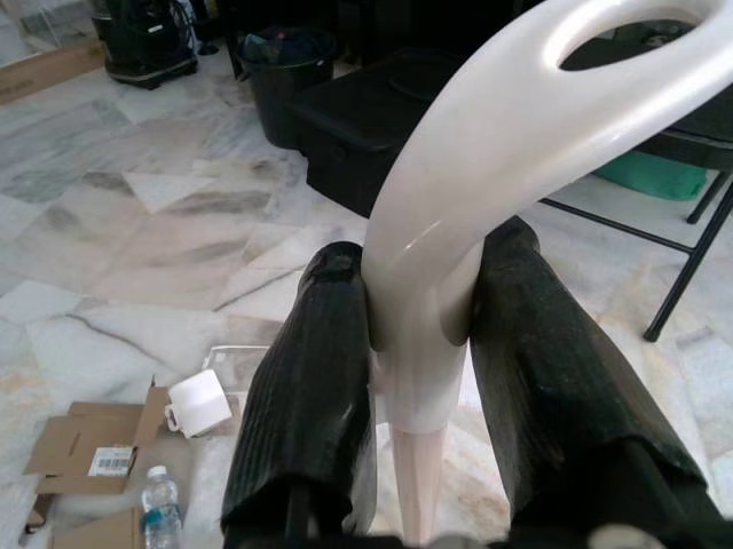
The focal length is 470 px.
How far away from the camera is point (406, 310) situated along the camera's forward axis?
76mm

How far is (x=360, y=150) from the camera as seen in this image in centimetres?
99.5

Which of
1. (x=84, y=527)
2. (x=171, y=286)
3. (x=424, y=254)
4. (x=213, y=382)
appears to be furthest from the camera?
(x=171, y=286)

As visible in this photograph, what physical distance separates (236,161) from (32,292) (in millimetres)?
616

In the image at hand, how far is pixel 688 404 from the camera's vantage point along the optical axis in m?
0.819

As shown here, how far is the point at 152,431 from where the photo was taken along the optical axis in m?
0.704

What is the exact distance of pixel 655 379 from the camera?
0.853 meters

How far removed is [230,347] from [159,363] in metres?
0.139

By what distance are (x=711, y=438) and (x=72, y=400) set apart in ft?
3.738

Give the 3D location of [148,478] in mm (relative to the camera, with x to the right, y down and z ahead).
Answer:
(-345, 335, 717)

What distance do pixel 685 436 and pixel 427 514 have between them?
857 mm

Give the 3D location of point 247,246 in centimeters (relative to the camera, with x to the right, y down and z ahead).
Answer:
(-29.0, -4.8, 111.3)

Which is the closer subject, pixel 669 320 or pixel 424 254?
pixel 424 254

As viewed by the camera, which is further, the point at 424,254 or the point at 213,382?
the point at 213,382

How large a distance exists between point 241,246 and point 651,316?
92.0 cm

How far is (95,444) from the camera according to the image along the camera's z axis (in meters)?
0.766

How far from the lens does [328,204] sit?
1.209 metres

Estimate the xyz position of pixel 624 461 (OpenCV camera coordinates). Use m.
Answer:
(0.042, 0.032, 0.074)

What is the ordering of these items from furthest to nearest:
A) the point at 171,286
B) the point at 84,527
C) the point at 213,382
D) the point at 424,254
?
the point at 171,286 → the point at 213,382 → the point at 84,527 → the point at 424,254

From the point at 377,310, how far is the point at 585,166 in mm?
43

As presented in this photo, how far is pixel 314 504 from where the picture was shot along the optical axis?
0.075 meters

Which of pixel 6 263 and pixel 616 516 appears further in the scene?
pixel 6 263

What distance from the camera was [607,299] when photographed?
0.975m
